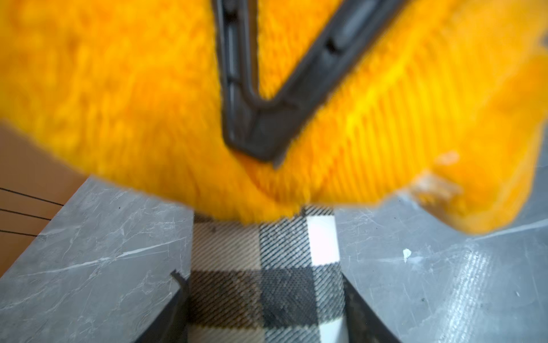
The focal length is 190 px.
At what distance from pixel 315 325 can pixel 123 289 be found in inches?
13.71

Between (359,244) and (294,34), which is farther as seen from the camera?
(359,244)

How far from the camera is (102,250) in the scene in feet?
1.092

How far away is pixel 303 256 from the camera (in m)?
0.069

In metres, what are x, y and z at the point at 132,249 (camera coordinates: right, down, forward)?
(-0.224, 0.126, 0.316)

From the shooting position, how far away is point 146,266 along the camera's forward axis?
11.62 inches

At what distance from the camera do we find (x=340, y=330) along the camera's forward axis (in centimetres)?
6.9

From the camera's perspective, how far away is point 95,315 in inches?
11.19

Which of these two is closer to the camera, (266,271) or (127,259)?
(266,271)

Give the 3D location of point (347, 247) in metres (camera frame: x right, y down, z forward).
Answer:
(0.094, 0.089, 0.229)

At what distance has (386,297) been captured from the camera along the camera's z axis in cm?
20.0

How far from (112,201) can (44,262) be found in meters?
0.156

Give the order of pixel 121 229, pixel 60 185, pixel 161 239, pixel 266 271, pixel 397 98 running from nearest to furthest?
pixel 397 98 < pixel 266 271 < pixel 161 239 < pixel 121 229 < pixel 60 185

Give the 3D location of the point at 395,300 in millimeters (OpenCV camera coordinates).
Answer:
(130, 127, 197)

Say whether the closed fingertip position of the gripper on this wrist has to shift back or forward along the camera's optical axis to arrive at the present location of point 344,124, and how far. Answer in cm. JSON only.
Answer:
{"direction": "back", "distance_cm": 4.7}

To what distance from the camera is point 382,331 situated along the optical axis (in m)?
0.065

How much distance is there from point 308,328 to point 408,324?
0.197 m

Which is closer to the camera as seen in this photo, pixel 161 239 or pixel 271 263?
pixel 271 263

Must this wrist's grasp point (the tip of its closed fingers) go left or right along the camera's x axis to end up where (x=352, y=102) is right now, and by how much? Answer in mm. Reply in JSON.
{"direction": "right", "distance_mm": 21}

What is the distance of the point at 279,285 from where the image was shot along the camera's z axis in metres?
0.066

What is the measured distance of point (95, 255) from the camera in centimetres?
33.3

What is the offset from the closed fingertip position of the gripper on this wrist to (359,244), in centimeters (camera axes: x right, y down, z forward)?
(10.7, 3.4, 13.2)

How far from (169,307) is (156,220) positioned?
11.61 inches

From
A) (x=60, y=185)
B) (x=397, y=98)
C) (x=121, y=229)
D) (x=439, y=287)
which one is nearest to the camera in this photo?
(x=397, y=98)

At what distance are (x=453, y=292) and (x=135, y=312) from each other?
38.4 centimetres

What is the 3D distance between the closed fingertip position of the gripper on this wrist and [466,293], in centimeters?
22.0
